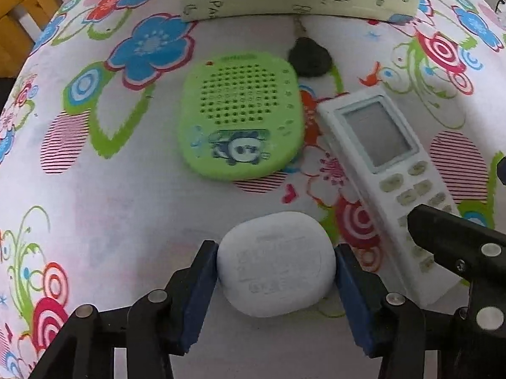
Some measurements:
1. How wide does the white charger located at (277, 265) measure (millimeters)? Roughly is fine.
50 millimeters.
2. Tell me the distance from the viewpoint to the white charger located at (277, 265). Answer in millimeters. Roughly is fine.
103 millimeters.
